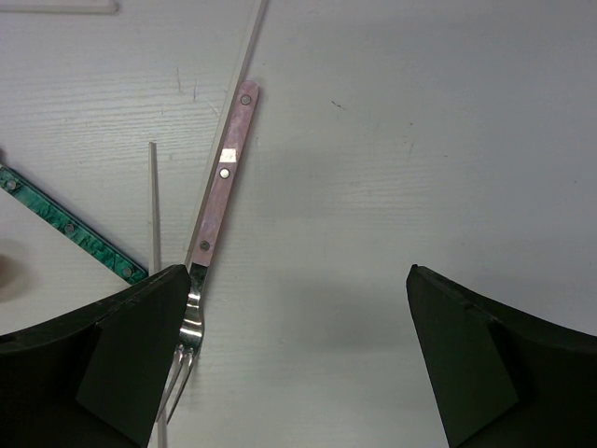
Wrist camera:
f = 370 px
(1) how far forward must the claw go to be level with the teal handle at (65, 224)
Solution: 6.8 centimeters
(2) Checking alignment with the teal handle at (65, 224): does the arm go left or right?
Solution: left
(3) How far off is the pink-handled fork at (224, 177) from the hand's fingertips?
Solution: 10.2 centimeters
